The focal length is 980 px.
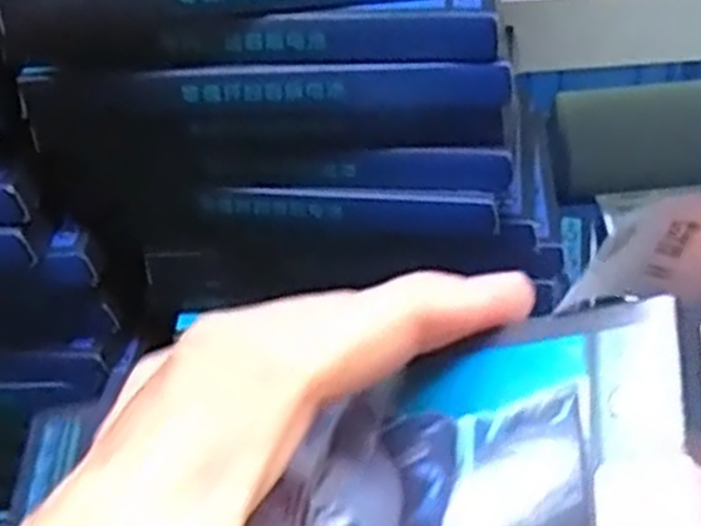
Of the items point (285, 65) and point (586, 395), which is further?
point (285, 65)

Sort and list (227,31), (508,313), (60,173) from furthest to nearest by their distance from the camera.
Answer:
1. (60,173)
2. (227,31)
3. (508,313)

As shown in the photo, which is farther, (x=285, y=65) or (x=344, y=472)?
(x=285, y=65)

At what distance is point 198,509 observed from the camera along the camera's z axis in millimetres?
162

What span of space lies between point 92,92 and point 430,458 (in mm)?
211

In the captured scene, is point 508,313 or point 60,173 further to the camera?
point 60,173

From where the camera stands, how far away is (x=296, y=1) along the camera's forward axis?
1.024 ft

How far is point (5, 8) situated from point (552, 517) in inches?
9.43

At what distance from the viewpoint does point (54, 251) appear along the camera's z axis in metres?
0.374

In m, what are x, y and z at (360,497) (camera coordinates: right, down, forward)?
(0.002, 0.045, 0.188)

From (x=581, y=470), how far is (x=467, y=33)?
181 millimetres

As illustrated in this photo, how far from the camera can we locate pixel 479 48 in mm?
314

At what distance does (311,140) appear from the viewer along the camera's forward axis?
1.130 feet

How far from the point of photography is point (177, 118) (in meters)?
0.342

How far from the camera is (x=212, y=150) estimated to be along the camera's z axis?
0.353 metres

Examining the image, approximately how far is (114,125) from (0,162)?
0.140 ft

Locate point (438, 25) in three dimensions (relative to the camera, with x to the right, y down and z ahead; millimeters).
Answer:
(28, -76, 310)

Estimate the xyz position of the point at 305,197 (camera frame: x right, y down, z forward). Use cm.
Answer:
(-1.6, -2.4, 35.8)

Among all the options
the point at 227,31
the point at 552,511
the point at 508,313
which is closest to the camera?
the point at 552,511

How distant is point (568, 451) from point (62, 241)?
0.850 feet

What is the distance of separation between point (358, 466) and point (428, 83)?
0.552ft

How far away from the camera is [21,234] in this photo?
1.181 feet

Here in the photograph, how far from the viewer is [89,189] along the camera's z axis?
1.212ft
